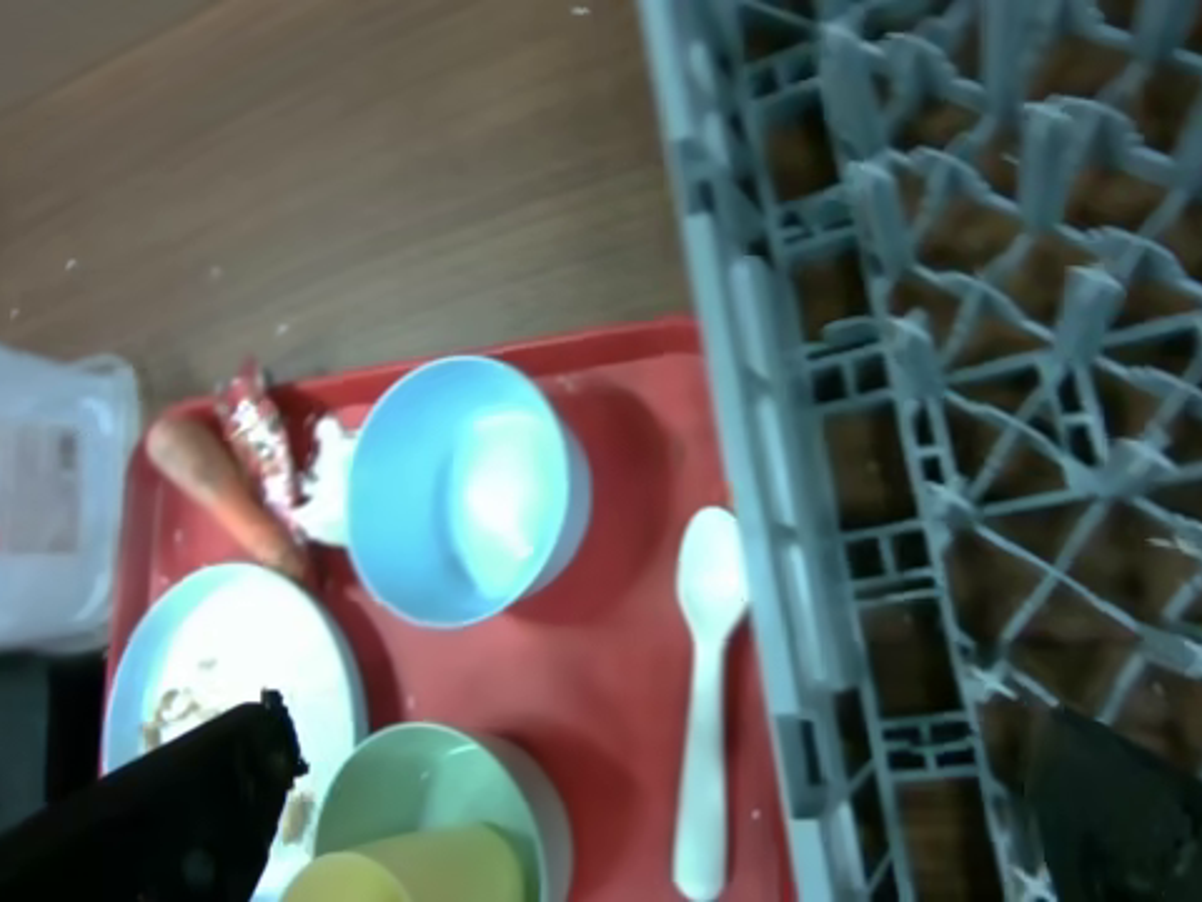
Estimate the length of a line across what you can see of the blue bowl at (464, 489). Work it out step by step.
Physical span: about 11.5 cm
Edges: (394, 384), (519, 599)
Span in the image = sqrt((519 - 394)^2 + (599 - 384)^2) = 249 px
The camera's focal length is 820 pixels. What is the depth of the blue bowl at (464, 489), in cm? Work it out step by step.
Depth = focal length * physical span / span in the image = 820 * 11.5 / 249 = 37.9 cm
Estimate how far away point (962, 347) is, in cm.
31.3
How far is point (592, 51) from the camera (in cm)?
42.1
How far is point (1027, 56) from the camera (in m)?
0.29
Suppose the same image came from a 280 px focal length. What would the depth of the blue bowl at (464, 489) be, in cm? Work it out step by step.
Depth = focal length * physical span / span in the image = 280 * 11.5 / 249 = 12.9 cm
